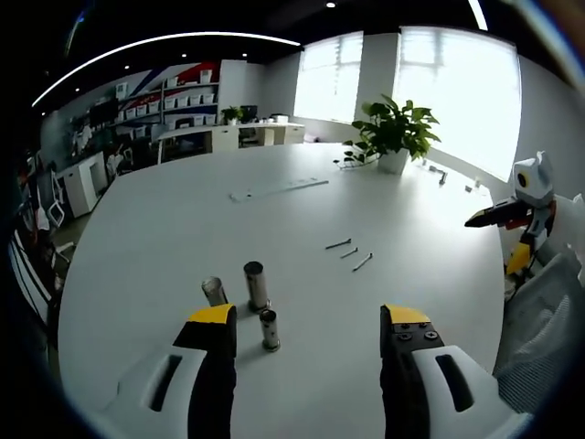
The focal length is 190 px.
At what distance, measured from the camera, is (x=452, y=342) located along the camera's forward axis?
0.161 metres

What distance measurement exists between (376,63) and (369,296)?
3.141 meters

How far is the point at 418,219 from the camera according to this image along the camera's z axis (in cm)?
43.7

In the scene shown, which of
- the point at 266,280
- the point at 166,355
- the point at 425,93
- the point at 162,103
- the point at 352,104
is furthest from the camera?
the point at 162,103

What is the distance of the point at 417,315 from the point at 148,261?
1.144ft

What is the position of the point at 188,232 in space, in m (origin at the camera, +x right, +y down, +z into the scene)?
(-0.213, 0.017, 0.310)

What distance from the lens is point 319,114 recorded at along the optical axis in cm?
329.8

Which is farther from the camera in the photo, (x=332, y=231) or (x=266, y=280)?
(x=332, y=231)

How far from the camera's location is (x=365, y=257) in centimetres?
30.3

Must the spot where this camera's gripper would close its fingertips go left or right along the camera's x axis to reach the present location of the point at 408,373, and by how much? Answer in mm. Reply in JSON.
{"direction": "right", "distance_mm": 35}

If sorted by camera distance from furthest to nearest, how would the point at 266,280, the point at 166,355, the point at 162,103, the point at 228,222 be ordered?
the point at 162,103, the point at 228,222, the point at 266,280, the point at 166,355

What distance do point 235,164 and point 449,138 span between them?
94.06 inches

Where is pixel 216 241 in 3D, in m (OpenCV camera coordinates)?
(-0.148, 0.030, 0.300)

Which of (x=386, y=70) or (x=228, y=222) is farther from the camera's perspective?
(x=386, y=70)

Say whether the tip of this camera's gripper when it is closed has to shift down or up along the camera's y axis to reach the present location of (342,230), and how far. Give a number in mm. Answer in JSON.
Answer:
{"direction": "up", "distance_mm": 47}

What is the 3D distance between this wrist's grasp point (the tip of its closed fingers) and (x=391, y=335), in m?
0.056

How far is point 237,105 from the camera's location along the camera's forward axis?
14.024 ft

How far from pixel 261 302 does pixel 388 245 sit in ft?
0.817

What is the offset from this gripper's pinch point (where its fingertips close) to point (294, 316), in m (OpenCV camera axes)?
(-0.015, 0.048, 0.088)

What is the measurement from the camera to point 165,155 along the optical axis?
130.31 inches

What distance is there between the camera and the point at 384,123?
70.9 cm

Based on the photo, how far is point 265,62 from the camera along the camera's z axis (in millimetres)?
3995

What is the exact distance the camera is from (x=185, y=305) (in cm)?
18.9

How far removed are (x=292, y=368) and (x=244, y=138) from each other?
4.218 metres

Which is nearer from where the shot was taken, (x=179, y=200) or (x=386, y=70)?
(x=179, y=200)

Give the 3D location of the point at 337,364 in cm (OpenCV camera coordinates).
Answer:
(3.3, 14.1, 15.6)

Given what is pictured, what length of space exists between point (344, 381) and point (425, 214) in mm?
480
